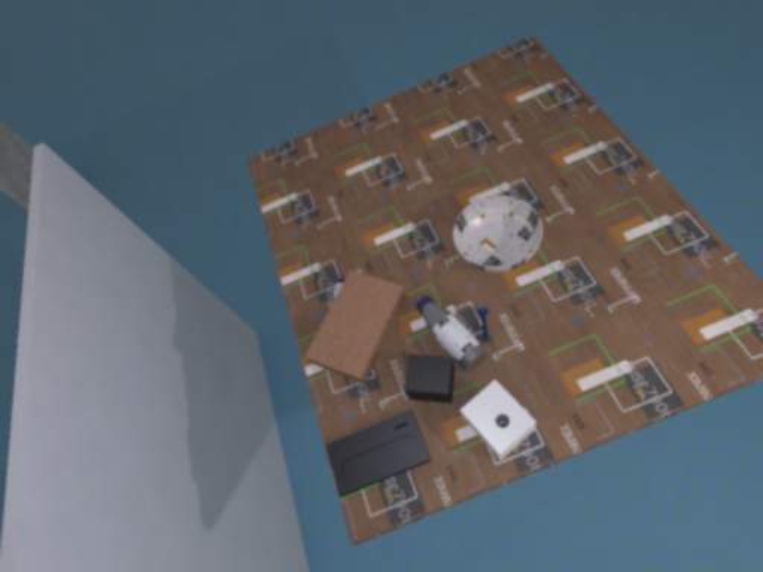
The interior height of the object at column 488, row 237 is 4 cm.
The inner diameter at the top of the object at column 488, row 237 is 14 cm.
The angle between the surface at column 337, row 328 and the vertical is 90°.
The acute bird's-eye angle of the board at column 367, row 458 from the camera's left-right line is 19°.
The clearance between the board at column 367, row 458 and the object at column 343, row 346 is 7 cm.
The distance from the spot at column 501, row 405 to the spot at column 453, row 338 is 12 cm.
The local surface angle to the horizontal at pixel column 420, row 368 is 0°.
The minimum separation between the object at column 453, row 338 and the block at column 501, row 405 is 4 cm.
